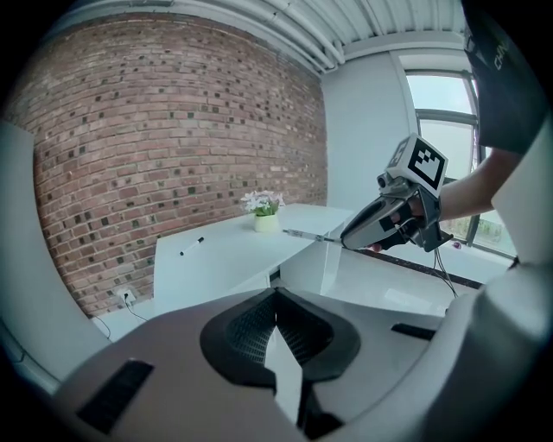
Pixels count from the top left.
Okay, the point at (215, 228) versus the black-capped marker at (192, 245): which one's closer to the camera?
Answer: The black-capped marker at (192, 245)
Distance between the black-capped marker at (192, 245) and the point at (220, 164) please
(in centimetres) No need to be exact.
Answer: 60 cm
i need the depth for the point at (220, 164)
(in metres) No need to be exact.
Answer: 0.83 m
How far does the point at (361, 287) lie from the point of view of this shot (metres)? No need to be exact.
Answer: 1.12 m
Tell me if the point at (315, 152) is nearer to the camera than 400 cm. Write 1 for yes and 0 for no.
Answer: 1
